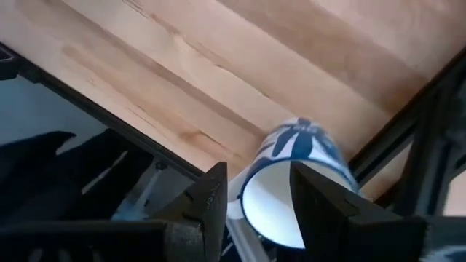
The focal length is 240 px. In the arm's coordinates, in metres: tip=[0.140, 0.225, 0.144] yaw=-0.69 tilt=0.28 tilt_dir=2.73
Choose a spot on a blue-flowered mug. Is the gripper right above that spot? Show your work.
Blue-flowered mug: pixel (298, 142)
Where the gripper would land: (287, 89)
Offset right in the picture ≈ 0.017 m
Offset up in the picture ≈ -0.017 m
Picture right, in the arm's axes = (cos(yaw), sin(yaw)) = (cos(-0.69), sin(-0.69)) = (0.771, -0.637)
Picture up, in the arm's axes = (-sin(yaw), cos(yaw)) = (0.637, 0.771)
Move = offset right * picture right + offset up * picture up = 0.017 * (0.771, -0.637) + (-0.017) * (0.637, 0.771) = (0.002, -0.024) m
Target = tip + move = (0.140, 0.225) + (0.002, -0.024) = (0.142, 0.201) m
Distance to move = sqrt(0.002^2 + (-0.024)^2) = 0.024 m
Lined up (within 0.02 m)? 0.024 >= 0.02, so no
